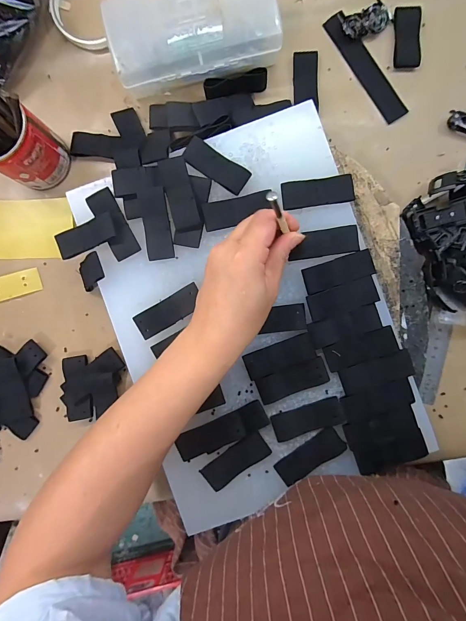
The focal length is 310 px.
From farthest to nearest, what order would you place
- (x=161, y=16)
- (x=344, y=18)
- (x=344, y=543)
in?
(x=344, y=18)
(x=161, y=16)
(x=344, y=543)

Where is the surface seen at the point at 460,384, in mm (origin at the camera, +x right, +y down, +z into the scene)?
(242, 78, 322)

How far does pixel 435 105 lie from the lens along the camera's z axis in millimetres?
315

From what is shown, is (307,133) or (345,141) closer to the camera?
(307,133)

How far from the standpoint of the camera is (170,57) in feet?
0.948

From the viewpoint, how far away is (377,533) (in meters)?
0.205

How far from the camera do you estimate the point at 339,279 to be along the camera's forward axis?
287 millimetres

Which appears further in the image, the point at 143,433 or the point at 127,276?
the point at 127,276

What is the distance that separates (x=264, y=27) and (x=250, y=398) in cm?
35.5

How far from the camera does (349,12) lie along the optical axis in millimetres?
316

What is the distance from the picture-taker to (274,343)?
0.964 feet

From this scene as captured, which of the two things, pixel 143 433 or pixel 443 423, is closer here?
pixel 143 433

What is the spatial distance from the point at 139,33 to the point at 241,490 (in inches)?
17.42

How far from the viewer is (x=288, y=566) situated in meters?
0.198

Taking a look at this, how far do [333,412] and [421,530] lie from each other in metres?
0.104

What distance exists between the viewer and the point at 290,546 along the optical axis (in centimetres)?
21.0

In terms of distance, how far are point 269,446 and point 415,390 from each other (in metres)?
0.147

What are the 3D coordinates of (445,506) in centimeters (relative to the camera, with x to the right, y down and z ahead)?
(15.0, 13.8, 21.7)

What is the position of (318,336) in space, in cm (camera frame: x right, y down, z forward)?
(8.1, 2.4, 28.7)

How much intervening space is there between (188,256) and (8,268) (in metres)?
0.210

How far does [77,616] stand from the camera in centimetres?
19.0

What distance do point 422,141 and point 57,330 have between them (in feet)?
1.461

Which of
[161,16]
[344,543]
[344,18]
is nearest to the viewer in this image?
[344,543]
